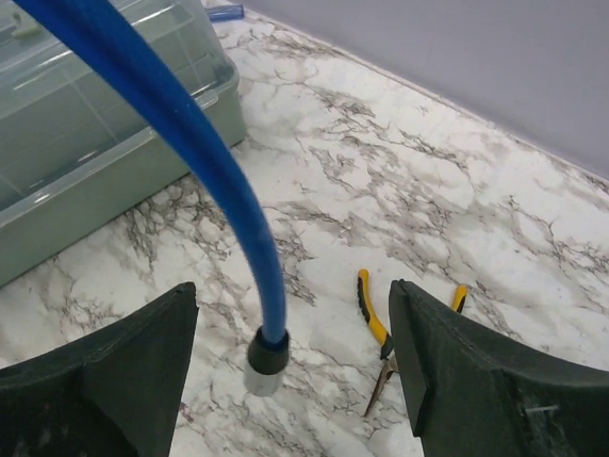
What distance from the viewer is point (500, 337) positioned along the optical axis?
0.090m

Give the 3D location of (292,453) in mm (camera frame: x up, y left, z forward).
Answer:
(-212, 11, 387)

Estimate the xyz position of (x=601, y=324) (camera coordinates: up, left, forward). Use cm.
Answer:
(-9.5, -29.5, 40.4)

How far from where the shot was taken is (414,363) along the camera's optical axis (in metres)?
0.113

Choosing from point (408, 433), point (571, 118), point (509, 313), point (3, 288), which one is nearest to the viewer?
point (408, 433)

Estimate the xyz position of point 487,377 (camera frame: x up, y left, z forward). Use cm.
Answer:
(-2.4, -3.0, 6.7)

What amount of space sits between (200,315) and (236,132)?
9.64 inches

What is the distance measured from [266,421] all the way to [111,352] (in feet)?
1.164

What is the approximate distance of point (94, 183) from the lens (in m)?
0.467

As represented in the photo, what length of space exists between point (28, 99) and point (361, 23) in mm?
430

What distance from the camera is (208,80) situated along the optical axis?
46.9 centimetres

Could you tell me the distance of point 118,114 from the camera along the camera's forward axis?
437mm

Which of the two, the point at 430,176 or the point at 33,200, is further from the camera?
the point at 430,176

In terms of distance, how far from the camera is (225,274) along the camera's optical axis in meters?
0.488

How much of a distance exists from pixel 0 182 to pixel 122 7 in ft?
0.686

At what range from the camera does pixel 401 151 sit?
54.0cm

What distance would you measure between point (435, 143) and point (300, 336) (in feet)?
0.986

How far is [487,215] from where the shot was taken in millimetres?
479

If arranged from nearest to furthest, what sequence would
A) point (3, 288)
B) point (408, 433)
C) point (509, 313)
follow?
1. point (408, 433)
2. point (509, 313)
3. point (3, 288)

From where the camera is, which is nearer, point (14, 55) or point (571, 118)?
point (14, 55)

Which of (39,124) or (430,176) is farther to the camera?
(430,176)

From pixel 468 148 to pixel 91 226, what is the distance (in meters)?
0.490

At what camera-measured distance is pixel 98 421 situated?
0.081 meters
